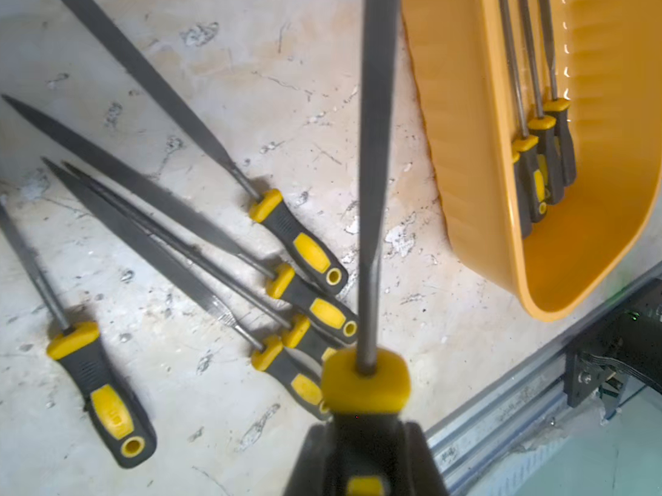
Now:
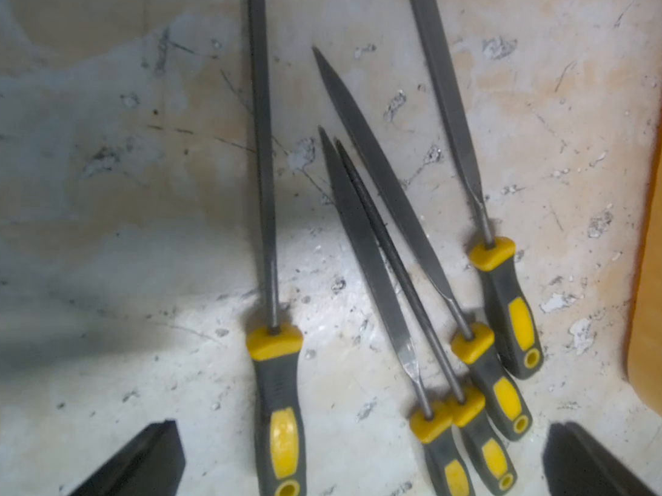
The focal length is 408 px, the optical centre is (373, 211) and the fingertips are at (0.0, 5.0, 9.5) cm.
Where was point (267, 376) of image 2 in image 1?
[74, 368]
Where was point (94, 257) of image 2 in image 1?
out of view
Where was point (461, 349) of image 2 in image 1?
[270, 289]
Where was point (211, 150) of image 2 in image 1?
out of view
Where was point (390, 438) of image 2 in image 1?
[240, 376]
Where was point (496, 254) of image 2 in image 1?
[264, 205]
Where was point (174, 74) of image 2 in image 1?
out of view
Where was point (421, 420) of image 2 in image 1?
[257, 354]
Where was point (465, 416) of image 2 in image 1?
[294, 339]
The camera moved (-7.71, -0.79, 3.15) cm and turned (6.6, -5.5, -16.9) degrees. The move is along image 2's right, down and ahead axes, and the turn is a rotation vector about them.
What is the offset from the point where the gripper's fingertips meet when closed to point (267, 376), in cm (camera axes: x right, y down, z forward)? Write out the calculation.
In image 1: (74, 368)
Lens distortion: small
Corrected for the turn = (74, 368) rotated by (-6.6, 5.5, 16.9) degrees = (83, 323)
Disparity in x = 83 - 267 = -184 px
Pixels from centre = 83 - 373 = -290 px
Depth = (focal length * move right - pixels from centre * move ahead) / disparity = (408 * (-7.71) - (-290) * 3.15) / (-184) = (-3145.68 - (-913.5)) / (-184) = -2232.18 / (-184) = 12.1 cm
Right of the camera ≈ -3.2 cm
Down from the camera ≈ 4.6 cm
Offset = (right, down, depth) - fingertips = (-3.2, 4.6, 12.1) - (0.0, 5.0, 9.5) = (-3.2, -0.4, 2.6) cm
Is that point where the fingertips would close? no
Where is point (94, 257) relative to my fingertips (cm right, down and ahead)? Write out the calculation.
In image 1: out of view, so can't triangulate
Estimated depth ≈ 10.6 cm
Right of the camera = (x - centre x) * depth / focal length = (94 - 373) * 10.6 / 408 = -7.2 cm
Down from the camera = (y - centre y) * depth / focal length = (257 - 211) * 10.6 / 408 = 1.2 cm
Offset = (right, down, depth) - fingertips = (-7.2, 1.2, 10.6) - (0.0, 5.0, 9.5) = (-7.2, -3.8, 1.1) cm
Is that point where the fingertips would close? no
